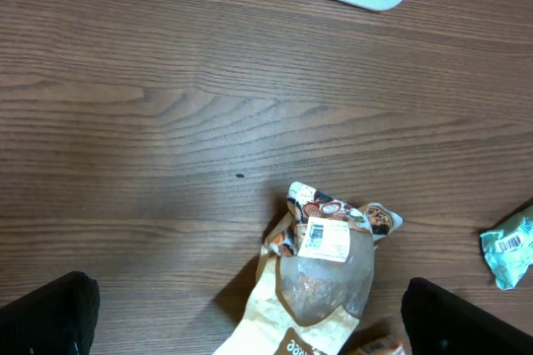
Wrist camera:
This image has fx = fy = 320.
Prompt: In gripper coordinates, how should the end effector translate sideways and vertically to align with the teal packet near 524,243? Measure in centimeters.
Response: 32.9 centimeters right / 16.3 centimeters down

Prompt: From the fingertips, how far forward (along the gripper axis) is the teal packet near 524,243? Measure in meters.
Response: 0.235 meters

